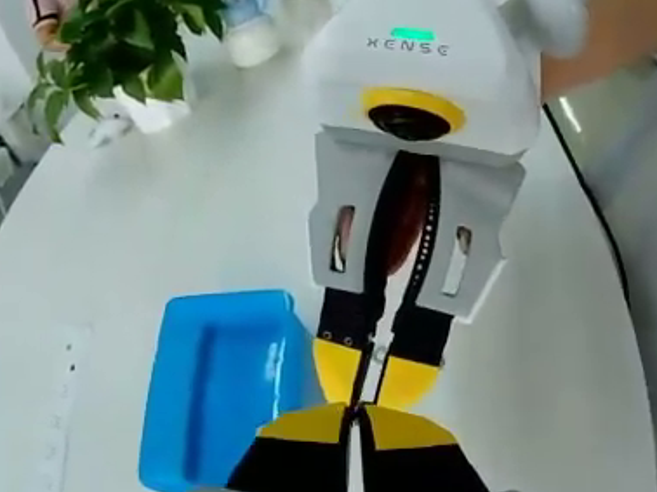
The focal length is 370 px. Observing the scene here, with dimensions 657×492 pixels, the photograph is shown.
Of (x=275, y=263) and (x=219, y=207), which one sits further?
(x=219, y=207)

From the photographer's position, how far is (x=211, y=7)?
1.533ft

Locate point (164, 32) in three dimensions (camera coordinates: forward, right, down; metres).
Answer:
(0.439, -0.252, -0.310)

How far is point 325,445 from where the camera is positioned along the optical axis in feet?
0.277

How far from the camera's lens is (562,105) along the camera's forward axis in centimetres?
38.3

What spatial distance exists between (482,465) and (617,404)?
12.2cm

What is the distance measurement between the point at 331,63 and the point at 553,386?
0.917 ft

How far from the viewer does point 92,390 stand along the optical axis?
1.135 feet

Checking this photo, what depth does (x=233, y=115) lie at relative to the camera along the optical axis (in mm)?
567

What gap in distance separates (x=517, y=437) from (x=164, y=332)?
0.985ft

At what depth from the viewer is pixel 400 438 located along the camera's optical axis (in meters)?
0.089

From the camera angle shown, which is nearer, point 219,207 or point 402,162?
point 402,162

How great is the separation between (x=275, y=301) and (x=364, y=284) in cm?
15.7

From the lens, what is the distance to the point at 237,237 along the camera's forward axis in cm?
41.2

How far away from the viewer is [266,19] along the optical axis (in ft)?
1.929

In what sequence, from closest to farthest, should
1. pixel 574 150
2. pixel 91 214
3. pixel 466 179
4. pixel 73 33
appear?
pixel 466 179
pixel 574 150
pixel 73 33
pixel 91 214

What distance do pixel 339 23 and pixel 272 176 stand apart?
0.378 metres

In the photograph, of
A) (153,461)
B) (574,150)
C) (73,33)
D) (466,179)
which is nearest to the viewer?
(466,179)

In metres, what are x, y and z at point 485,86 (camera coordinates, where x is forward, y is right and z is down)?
(0.077, 0.038, -0.038)

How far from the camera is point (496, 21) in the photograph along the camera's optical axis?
0.073 meters

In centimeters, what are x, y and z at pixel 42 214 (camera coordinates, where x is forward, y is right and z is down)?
(61.1, -61.6, -5.5)

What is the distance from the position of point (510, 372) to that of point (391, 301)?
0.393 ft

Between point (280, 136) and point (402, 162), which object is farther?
point (280, 136)
